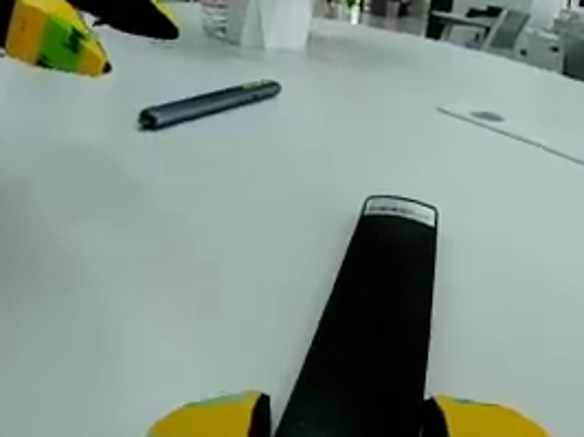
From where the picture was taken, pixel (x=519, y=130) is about 402 mm away.
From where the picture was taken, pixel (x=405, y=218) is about 200 mm away.
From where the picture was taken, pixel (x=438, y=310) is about 170 mm away.
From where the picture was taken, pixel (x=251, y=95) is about 391 mm away.
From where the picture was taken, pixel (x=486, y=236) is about 221 mm away.
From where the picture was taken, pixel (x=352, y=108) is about 406 mm away.
